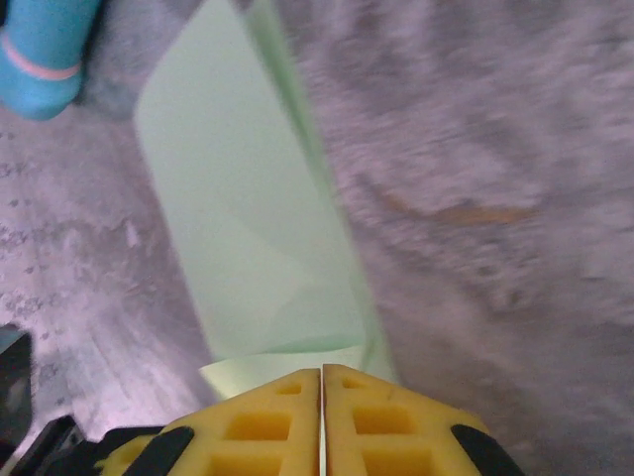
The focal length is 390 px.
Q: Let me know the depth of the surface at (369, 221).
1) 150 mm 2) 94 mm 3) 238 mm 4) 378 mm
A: 2
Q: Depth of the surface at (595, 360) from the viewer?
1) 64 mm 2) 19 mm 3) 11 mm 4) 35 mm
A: 1
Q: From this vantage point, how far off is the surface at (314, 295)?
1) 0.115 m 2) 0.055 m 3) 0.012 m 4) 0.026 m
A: 1
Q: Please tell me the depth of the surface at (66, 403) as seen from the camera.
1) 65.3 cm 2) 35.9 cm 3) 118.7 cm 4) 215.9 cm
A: 1
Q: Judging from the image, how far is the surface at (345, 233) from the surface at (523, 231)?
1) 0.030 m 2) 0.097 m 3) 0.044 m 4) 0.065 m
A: 3
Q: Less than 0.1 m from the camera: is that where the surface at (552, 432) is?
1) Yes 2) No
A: 1
